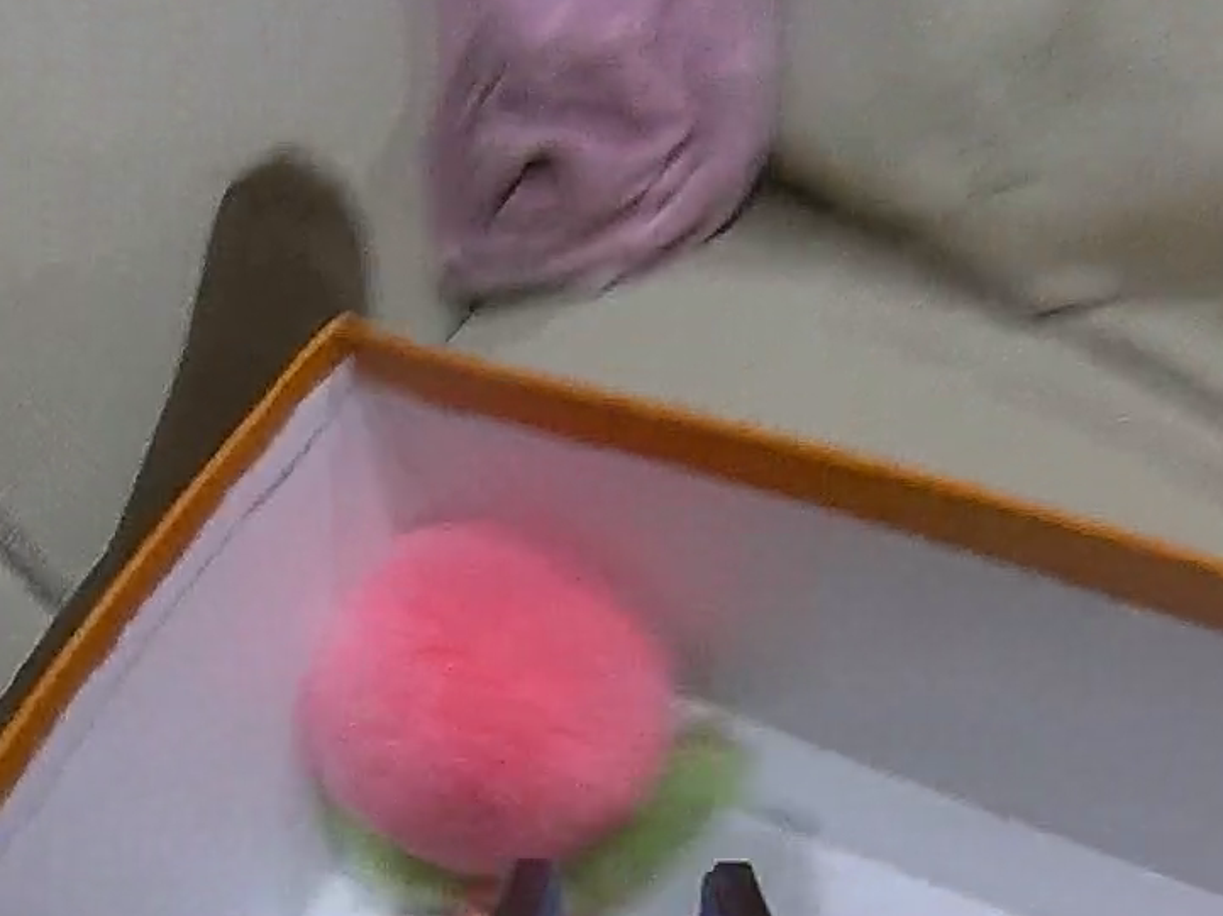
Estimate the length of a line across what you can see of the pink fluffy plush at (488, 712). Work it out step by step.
Real size ≈ 7.1 cm
Opposite edges: (405, 852), (573, 571)
Size in pixels = sqrt((573 - 405)^2 + (852 - 571)^2) = 327 px
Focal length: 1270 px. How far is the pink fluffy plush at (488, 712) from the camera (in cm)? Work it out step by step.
Depth = focal length * real size / size in pixels = 1270 * 7.1 / 327 = 27.6 cm
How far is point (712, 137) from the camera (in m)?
0.40
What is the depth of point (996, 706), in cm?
24.1
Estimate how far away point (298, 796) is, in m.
0.29
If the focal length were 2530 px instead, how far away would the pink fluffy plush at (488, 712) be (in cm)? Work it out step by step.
Depth = focal length * real size / size in pixels = 2530 * 7.1 / 327 = 54.9 cm
